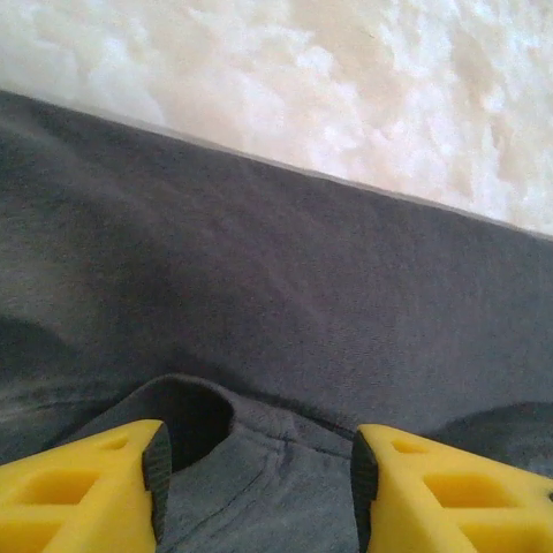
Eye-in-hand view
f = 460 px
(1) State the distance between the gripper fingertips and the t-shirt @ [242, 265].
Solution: about 3.2 inches
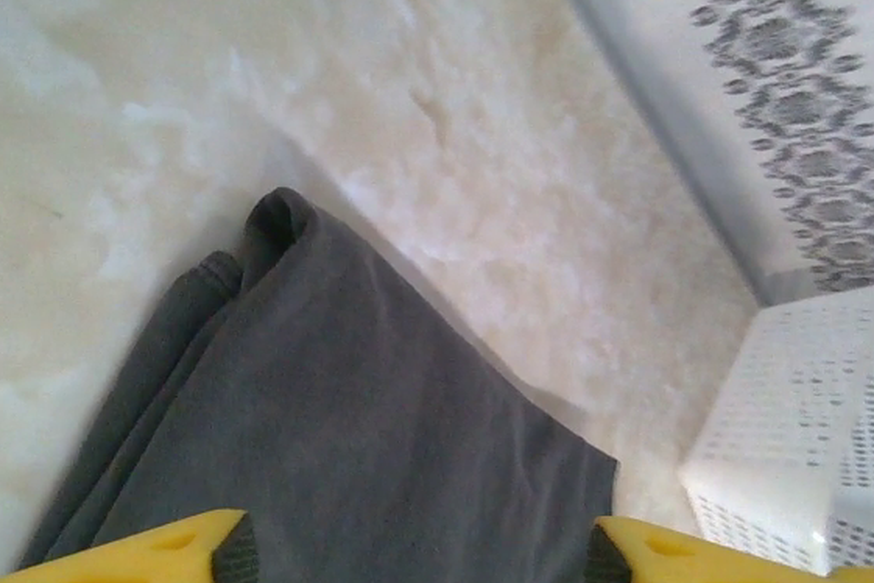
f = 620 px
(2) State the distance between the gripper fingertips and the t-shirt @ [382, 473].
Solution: about 5.4 inches
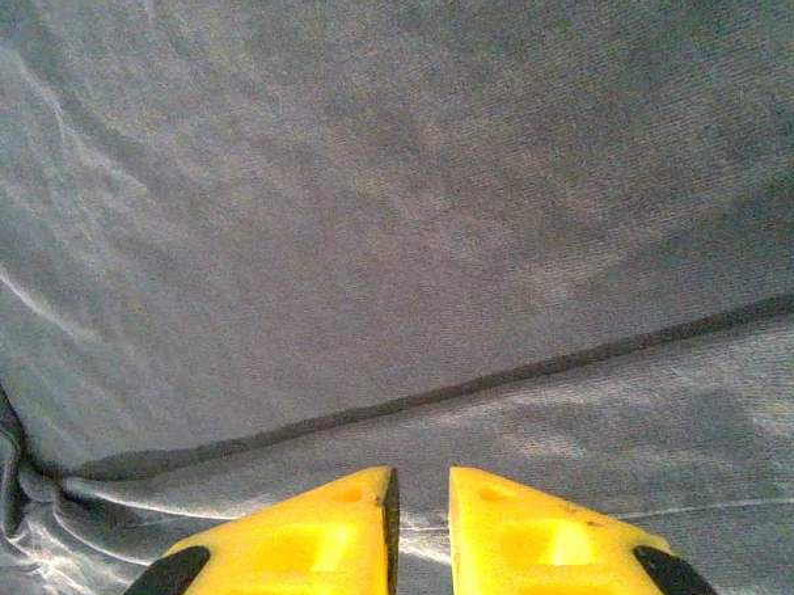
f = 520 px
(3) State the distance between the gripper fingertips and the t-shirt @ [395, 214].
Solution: about 3.3 inches
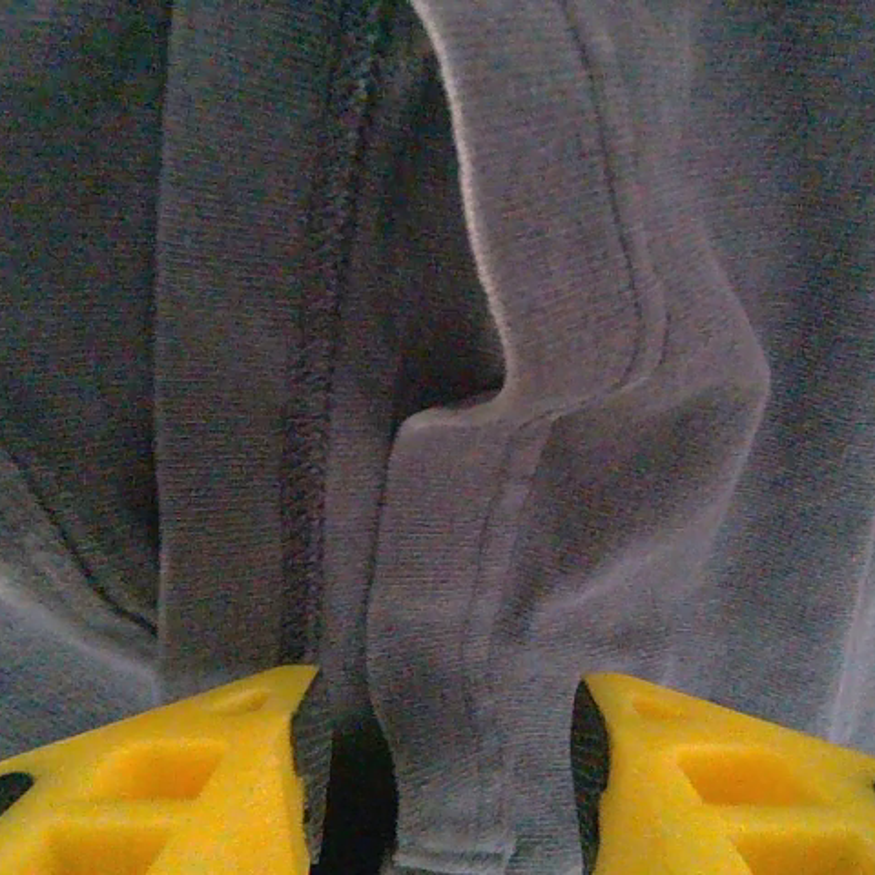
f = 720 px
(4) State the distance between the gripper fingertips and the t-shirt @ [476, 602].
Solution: about 0.7 inches
